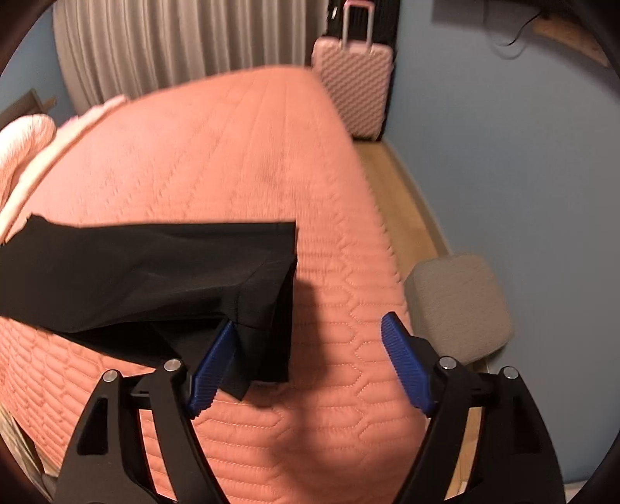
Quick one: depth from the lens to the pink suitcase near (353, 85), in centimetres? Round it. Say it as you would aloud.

Ninety-two centimetres.

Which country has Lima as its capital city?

Peru

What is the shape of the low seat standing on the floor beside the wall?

It is roughly a cube with rounded edges.

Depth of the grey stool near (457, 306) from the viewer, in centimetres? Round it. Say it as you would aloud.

Thirty-nine centimetres.

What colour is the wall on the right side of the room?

Blue

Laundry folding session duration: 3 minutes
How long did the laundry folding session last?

The session lasted 3 minutes.

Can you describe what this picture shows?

A gripper with blue-tipped fingers reaches over a bed with a pink quilted cover, where a piece of black fabric lies folded, with a suitcase and a grey stool nearby.

